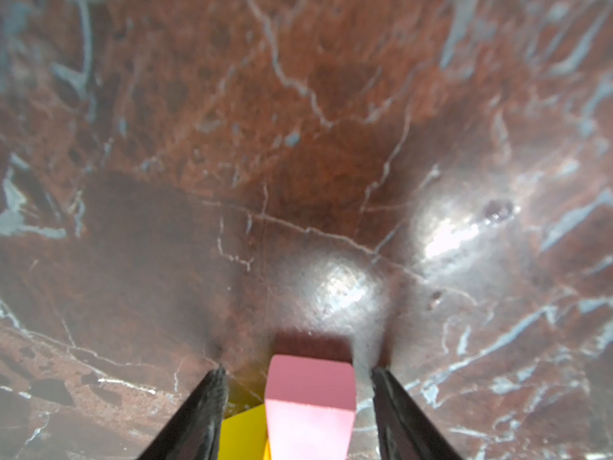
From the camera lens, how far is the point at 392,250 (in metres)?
0.07

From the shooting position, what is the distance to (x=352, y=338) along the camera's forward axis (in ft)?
0.29

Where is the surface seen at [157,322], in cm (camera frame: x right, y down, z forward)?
(-5.6, 3.2, 9.9)

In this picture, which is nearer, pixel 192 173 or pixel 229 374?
pixel 192 173

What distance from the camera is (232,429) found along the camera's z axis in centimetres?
11.0

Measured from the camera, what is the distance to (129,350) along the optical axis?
0.11 m

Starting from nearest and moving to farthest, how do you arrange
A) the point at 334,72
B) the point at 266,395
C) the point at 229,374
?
1. the point at 334,72
2. the point at 266,395
3. the point at 229,374

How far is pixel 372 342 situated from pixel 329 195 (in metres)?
0.05

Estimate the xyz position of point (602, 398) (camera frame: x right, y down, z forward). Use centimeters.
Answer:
(9.8, 5.2, 9.1)

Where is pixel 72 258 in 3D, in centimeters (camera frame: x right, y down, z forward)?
(-7.7, 0.9, 8.6)

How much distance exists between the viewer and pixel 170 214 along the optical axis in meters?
0.07

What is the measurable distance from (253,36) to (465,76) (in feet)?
0.13

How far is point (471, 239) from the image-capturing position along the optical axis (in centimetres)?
6.6

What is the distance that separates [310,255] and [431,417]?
0.08 m

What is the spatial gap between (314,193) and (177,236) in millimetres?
43

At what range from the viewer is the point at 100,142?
0.209 ft

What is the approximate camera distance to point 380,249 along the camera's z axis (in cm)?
7.1

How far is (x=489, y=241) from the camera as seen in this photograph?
6.6cm

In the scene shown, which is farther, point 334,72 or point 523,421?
point 523,421

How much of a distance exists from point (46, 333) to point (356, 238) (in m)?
0.14

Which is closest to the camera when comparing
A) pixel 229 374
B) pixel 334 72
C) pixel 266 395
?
pixel 334 72

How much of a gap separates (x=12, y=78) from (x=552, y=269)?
135 millimetres
